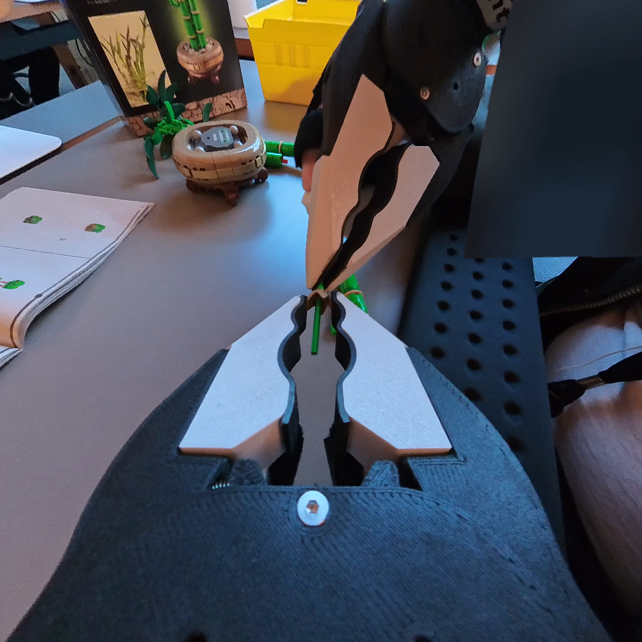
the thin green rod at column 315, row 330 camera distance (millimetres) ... 134
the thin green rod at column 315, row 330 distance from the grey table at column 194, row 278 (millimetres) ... 168
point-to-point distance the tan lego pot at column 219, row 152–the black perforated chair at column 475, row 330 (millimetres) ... 286
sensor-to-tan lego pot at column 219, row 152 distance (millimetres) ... 269
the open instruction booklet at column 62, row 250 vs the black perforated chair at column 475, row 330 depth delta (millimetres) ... 69
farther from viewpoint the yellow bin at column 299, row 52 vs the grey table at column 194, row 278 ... yellow bin
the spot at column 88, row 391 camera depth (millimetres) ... 188
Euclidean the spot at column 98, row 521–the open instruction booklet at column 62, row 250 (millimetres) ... 316
